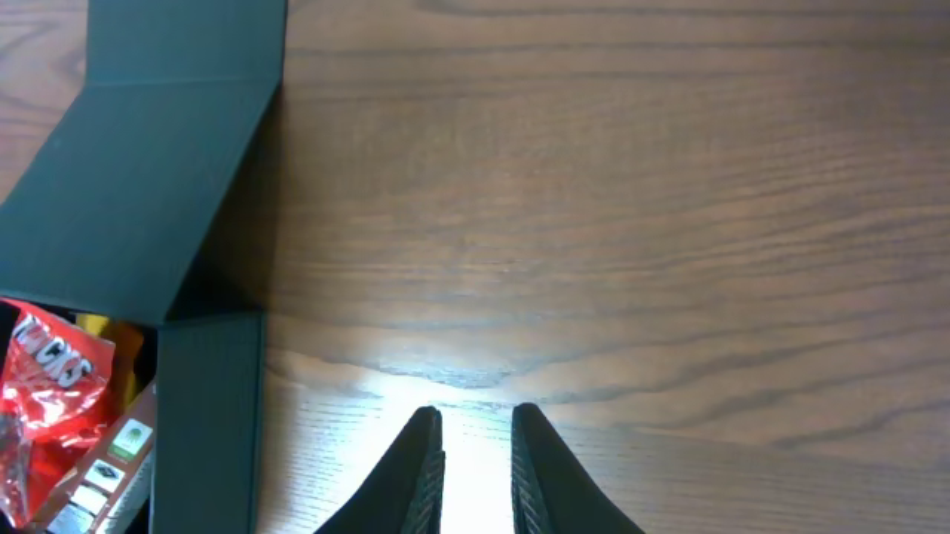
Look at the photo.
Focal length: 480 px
With col = 1 - int(2 * x / width), which index would the snack bag at (57, 416) get, column 0 or column 1? column 1
If the robot turned its wrist camera as little as possible so that the brown snack carton at (100, 494) just slipped out of view, would it turn left or right? right
Drag the snack bag at (57, 416) horizontally toward the nearest side edge of the frame. Which of its sides is at the front, left or right? left
